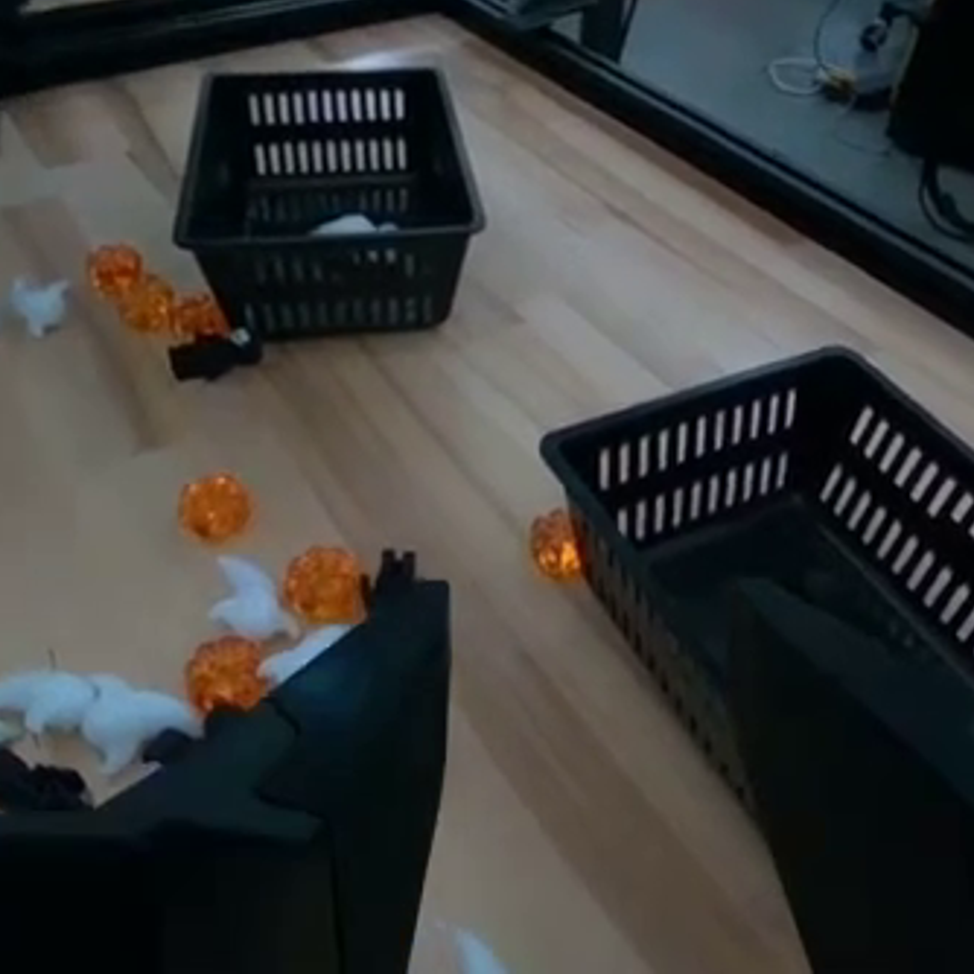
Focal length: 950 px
[request] What forward advance puts the fingertips level with the basket located at 322,147 (millimeters)?
[reply] ~365 mm
[request] to point at the basket located at 322,147 how must the gripper move in left right and up down
I need it in millimeters.
[reply] 96 mm left, then 33 mm up
